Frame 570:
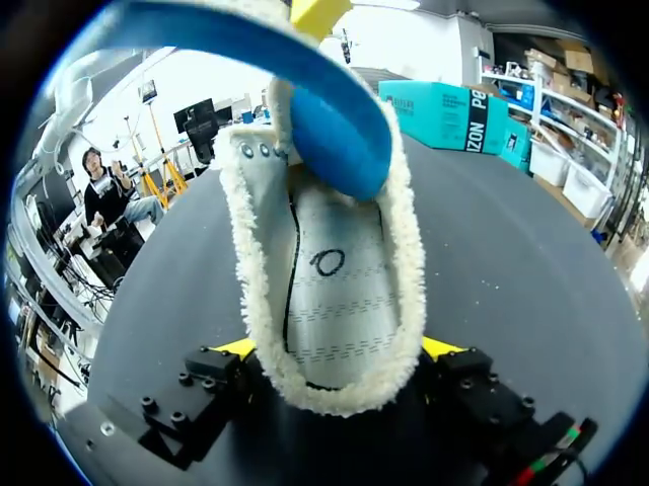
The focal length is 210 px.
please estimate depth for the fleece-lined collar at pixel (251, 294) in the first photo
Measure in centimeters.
7.2 centimeters

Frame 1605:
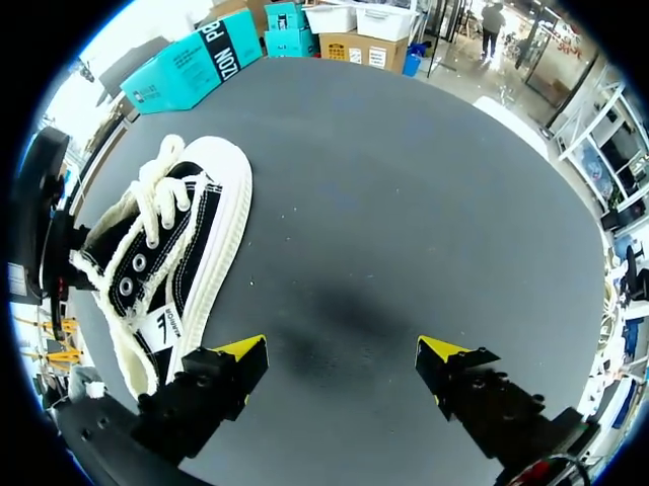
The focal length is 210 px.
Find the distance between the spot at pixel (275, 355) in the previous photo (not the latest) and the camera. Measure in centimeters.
6.3 centimeters

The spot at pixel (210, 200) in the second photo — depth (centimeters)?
13.8 centimeters

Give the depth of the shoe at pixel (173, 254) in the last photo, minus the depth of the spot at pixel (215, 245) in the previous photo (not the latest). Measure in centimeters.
-6.6 centimeters

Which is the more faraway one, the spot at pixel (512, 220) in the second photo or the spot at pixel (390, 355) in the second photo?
the spot at pixel (512, 220) in the second photo

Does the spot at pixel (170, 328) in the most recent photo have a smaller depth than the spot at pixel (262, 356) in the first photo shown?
no

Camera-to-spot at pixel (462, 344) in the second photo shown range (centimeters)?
14.7 centimeters

